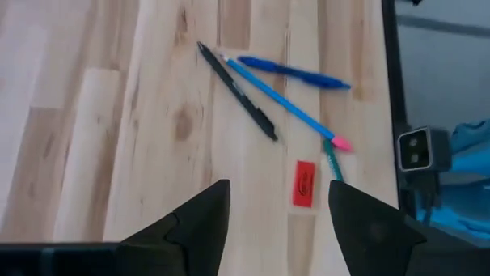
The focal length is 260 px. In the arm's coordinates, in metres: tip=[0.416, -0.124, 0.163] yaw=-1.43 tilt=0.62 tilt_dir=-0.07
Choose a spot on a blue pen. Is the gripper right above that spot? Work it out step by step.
Blue pen: at (295, 74)
Spot straight below the gripper: (245, 207)
Offset right in the image ~ 0.056 m
Offset up in the image ~ 0.156 m
Image right, in the arm's axes = (cos(yaw), sin(yaw)) = (cos(-1.43), sin(-1.43)) = (0.140, -0.990)
Image up, in the arm's axes = (-sin(yaw), cos(yaw)) = (0.990, 0.140)
Move = offset right * image right + offset up * image up = 0.056 * (0.140, -0.990) + 0.156 * (0.990, 0.140) = (0.162, -0.034) m
Goal = tip + move = (0.416, -0.124) + (0.162, -0.034) = (0.578, -0.158) m
Length of the move = sqrt(0.162**2 + (-0.034)**2) = 0.166 m
Lined up (within 0.02 m)? 0.166 >= 0.02, so no
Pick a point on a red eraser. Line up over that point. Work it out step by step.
Red eraser: at (305, 184)
Spot straight below the gripper: (245, 207)
Offset right in the image ~ 0.065 m
Offset up in the image ~ 0.026 m
Image right, in the arm's axes = (cos(yaw), sin(yaw)) = (cos(-1.43), sin(-1.43)) = (0.140, -0.990)
Image up, in the arm's axes = (-sin(yaw), cos(yaw)) = (0.990, 0.140)
Move = offset right * image right + offset up * image up = 0.065 * (0.140, -0.990) + 0.026 * (0.990, 0.140) = (0.035, -0.061) m
Goal = tip + move = (0.416, -0.124) + (0.035, -0.061) = (0.451, -0.185) m
Length of the move = sqrt(0.035**2 + (-0.061)**2) = 0.070 m
Lined up before moving (within 0.02 m)? 0.070 >= 0.02, so no
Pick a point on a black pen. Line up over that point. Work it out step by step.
Black pen: at (238, 91)
Spot straight below the gripper: (245, 207)
Offset right in the image ~ -0.011 m
Offset up in the image ~ 0.128 m
Image right, in the arm's axes = (cos(yaw), sin(yaw)) = (cos(-1.43), sin(-1.43)) = (0.140, -0.990)
Image up, in the arm's axes = (-sin(yaw), cos(yaw)) = (0.990, 0.140)
Move = offset right * image right + offset up * image up = -0.011 * (0.140, -0.990) + 0.128 * (0.990, 0.140) = (0.125, 0.029) m
Goal = tip + move = (0.416, -0.124) + (0.125, 0.029) = (0.541, -0.095) m
Length of the move = sqrt(0.125**2 + 0.029**2) = 0.128 m
Lined up before moving (within 0.02 m)? 0.128 >= 0.02, so no
